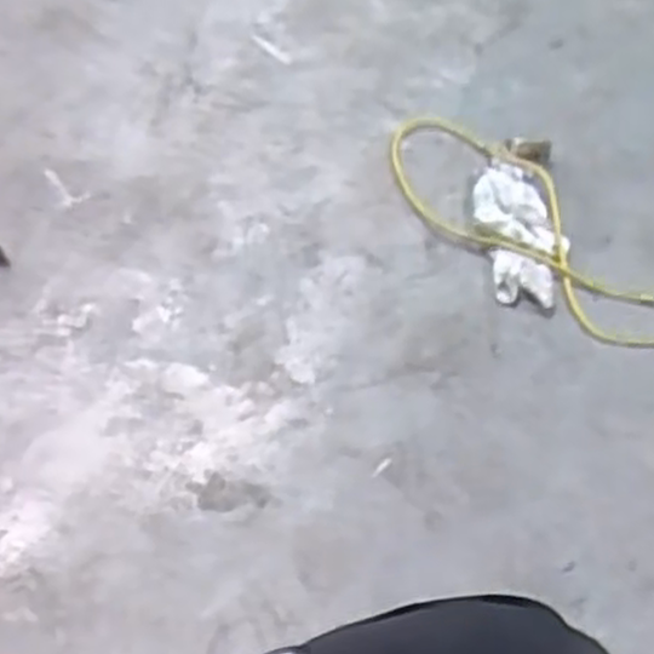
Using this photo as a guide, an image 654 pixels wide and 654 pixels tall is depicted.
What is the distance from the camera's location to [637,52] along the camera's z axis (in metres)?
1.143

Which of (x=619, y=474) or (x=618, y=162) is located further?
(x=618, y=162)

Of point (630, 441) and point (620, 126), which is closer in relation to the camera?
point (630, 441)

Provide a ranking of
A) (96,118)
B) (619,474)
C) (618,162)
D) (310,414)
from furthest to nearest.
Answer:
(96,118)
(618,162)
(310,414)
(619,474)

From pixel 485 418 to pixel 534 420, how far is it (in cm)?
4.8

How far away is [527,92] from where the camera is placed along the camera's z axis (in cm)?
112.9

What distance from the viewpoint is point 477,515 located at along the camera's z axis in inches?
33.80

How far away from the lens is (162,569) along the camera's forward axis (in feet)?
2.781

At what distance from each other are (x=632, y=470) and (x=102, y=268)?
60.9 cm

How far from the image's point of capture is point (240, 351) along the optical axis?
983 mm

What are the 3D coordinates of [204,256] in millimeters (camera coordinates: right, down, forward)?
(-133, -75, 1082)

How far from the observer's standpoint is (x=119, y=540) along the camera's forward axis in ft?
2.810

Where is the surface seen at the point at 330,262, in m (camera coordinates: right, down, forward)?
(0.005, -0.067, 1.046)

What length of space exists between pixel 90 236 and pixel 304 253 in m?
0.248

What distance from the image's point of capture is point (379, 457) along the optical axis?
0.886 meters

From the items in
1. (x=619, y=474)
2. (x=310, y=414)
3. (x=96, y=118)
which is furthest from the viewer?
(x=96, y=118)

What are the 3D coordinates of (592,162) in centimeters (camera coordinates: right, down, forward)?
(29.9, -18.2, 107.2)

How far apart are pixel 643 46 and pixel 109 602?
2.852ft

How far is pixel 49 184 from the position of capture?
46.08 inches

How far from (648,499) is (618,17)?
0.647 meters

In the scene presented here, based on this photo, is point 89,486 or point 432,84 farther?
point 432,84

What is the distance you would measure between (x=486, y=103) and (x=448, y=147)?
0.100 metres

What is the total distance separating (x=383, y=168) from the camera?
110.6 cm
